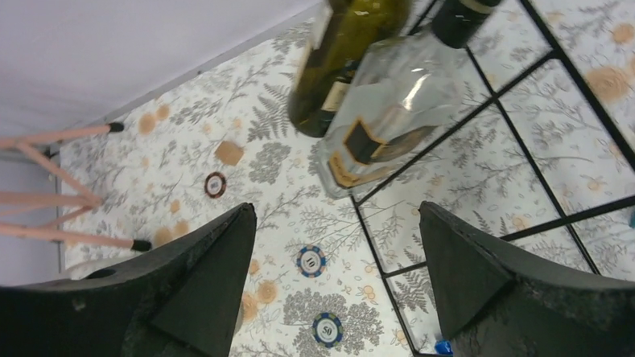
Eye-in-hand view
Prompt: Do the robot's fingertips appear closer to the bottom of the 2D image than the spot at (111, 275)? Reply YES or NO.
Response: NO

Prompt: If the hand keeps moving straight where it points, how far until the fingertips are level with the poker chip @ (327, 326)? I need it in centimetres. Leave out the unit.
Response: 4.0

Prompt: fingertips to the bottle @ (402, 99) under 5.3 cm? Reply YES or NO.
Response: NO

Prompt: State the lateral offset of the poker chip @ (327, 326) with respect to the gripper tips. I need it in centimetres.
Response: left by 1.4

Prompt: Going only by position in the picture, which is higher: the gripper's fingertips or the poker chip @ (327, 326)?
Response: the gripper's fingertips

